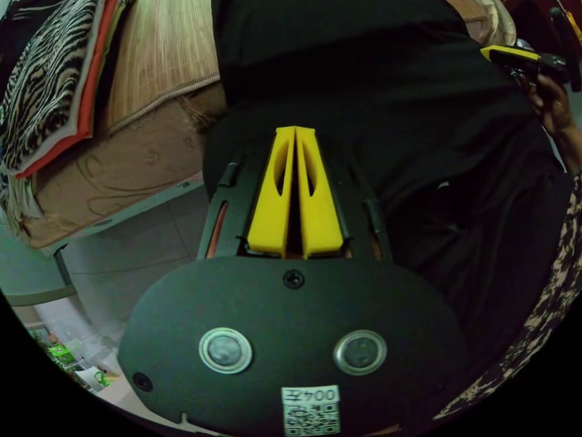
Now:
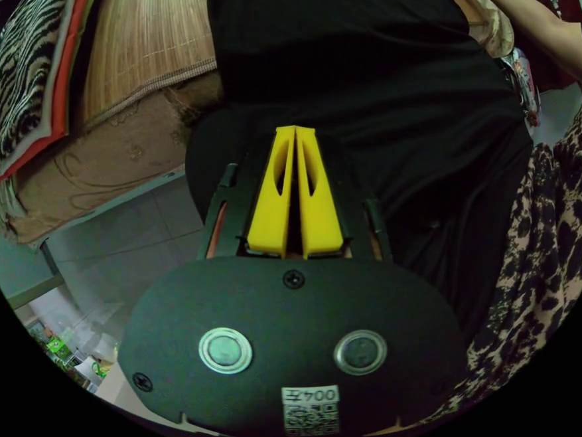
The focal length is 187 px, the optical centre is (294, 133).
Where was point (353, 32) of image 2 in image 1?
[345, 39]
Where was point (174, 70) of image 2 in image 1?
[187, 82]
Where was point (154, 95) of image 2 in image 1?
[170, 103]
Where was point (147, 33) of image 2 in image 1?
[164, 53]
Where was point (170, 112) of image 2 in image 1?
[183, 119]
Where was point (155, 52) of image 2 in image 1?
[171, 68]
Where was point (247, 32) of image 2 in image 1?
[248, 47]
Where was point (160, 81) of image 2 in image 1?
[175, 90]
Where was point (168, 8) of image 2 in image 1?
[182, 32]
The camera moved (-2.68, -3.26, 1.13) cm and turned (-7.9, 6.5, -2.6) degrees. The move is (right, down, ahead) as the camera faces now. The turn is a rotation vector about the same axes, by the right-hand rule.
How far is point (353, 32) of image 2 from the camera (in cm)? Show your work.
Match in image 1: (345, 39)
Lens distortion: too large to triangulate
Depth by eye ≈ 23.2 cm
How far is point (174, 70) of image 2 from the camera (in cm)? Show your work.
Match in image 1: (187, 82)
Lens distortion: too large to triangulate
Depth by eye ≈ 18.2 cm
